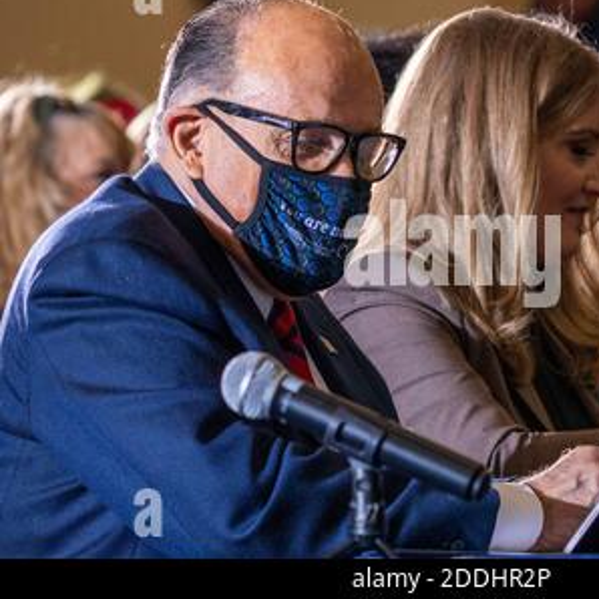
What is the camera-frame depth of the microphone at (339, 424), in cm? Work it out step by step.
Edge pixels: (224, 370), (480, 499)
Real size across the view: about 27.3 cm
Size in pixels = sqrt((480 - 224)^2 + (499 - 370)^2) = 287 px
Focal length: about 3960 px
Depth = focal length * real size / size in pixels = 3960 * 27.3 / 287 = 376.7 cm
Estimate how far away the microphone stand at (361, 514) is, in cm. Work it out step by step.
Edge pixels: (354, 458), (353, 555)
Real size across the view: about 9.4 cm
Size in pixels = sqrt((354 - 353)^2 + (555 - 458)^2) = 97 px
Depth = focal length * real size / size in pixels = 3960 * 9.4 / 97 = 383.8 cm
